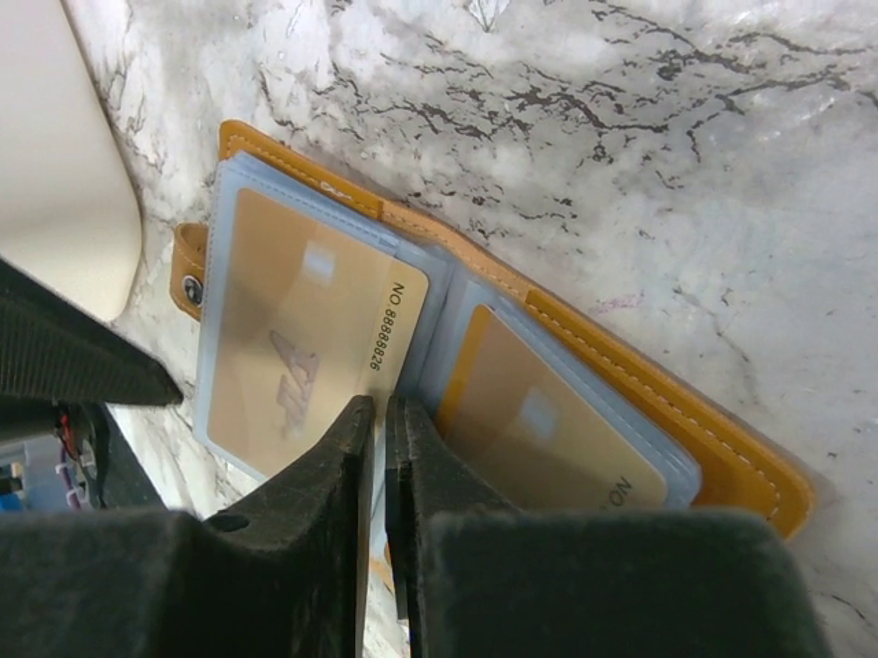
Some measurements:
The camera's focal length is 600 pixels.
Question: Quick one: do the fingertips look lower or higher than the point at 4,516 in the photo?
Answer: higher

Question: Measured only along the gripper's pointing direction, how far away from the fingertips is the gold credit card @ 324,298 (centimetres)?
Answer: 1.7 centimetres

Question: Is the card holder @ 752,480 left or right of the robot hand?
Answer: right

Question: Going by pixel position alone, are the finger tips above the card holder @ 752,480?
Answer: yes

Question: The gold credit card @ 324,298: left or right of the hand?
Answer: left

